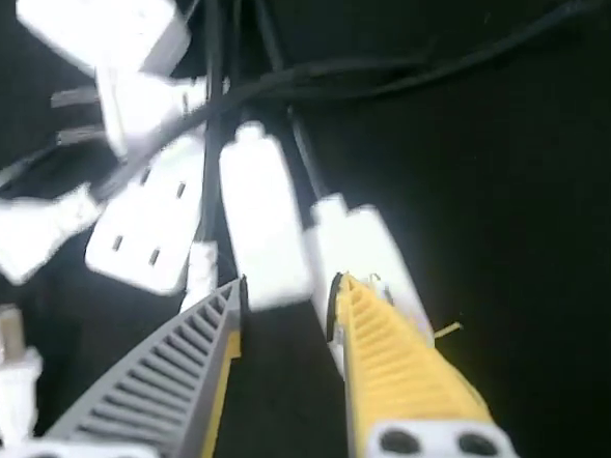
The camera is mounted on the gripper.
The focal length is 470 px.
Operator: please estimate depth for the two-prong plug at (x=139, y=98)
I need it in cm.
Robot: 15.1 cm
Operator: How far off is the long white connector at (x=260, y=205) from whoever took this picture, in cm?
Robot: 15.0 cm
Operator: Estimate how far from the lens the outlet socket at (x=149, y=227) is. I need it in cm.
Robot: 15.4 cm
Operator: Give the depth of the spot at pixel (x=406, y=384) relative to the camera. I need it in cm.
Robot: 9.2 cm
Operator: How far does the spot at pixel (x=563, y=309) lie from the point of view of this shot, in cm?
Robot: 16.4 cm
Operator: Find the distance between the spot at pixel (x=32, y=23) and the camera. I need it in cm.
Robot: 15.5 cm
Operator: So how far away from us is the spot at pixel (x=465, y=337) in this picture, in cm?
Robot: 16.2 cm
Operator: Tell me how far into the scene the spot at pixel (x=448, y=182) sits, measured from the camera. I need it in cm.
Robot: 16.7 cm
